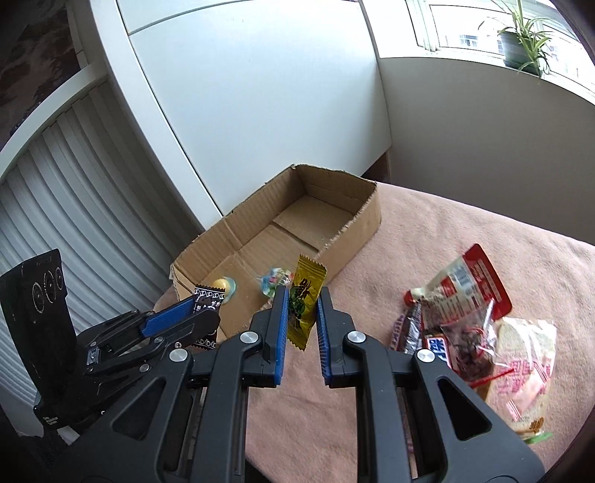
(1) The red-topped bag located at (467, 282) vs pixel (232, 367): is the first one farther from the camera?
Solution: Yes
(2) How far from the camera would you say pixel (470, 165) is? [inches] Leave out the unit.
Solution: 20.6
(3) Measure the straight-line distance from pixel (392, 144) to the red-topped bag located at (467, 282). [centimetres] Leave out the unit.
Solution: 65.8
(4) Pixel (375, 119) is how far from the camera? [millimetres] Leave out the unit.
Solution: 576
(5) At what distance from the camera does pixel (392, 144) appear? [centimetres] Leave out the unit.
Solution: 69.3
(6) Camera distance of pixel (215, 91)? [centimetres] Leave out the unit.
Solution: 26.7
